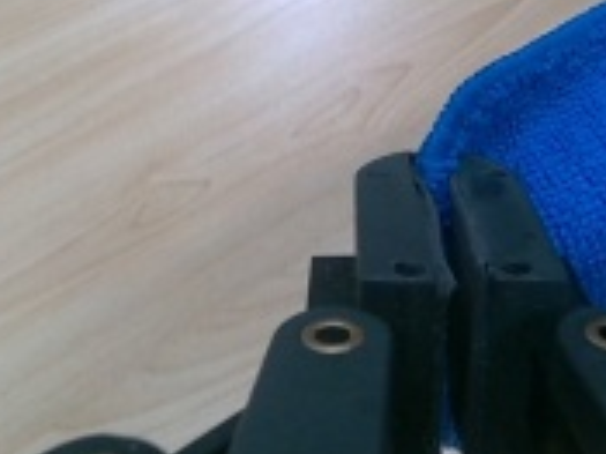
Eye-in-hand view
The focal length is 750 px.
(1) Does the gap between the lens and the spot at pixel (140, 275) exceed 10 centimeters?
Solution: Yes.
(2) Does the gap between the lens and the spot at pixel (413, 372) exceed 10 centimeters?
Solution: No.
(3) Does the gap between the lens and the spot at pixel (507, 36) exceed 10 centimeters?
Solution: Yes.
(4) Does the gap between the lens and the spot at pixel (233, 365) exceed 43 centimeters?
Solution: No.
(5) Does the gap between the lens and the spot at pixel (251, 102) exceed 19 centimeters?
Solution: Yes.
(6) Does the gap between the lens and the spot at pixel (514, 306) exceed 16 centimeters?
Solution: No.
